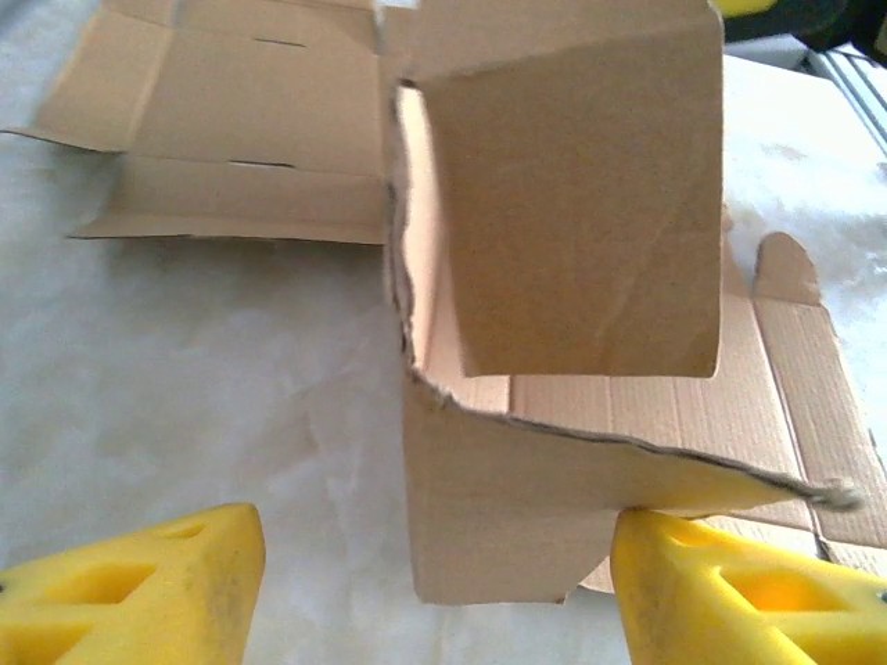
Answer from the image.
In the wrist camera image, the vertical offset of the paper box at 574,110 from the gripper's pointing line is 0.067 m up.
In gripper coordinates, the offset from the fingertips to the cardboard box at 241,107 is 0.131 m left, 0.051 m up and 0.321 m forward.
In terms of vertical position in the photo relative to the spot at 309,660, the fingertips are further up.
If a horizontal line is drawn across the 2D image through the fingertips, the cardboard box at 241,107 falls above it.
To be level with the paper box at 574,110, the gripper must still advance 0.021 m.
